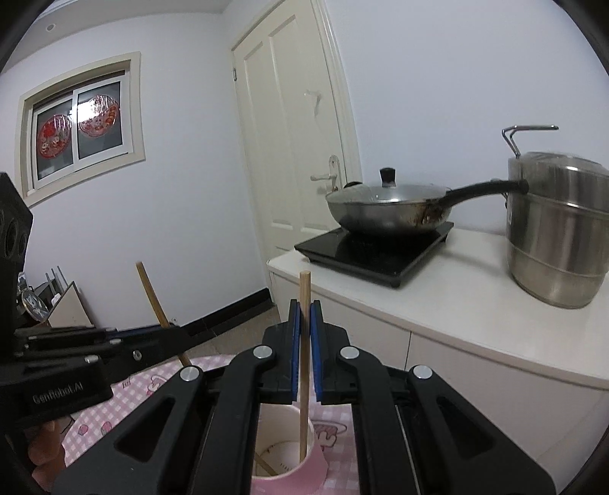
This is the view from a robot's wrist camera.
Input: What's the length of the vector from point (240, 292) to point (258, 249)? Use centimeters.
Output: The distance is about 35.1cm.
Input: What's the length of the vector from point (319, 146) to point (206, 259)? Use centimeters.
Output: The distance is about 106.2cm.
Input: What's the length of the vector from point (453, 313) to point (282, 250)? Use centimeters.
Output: The distance is about 129.1cm.
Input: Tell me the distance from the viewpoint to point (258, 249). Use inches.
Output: Roughly 69.2in.
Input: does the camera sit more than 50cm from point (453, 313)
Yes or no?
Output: No.
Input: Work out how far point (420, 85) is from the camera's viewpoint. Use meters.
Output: 0.545m.
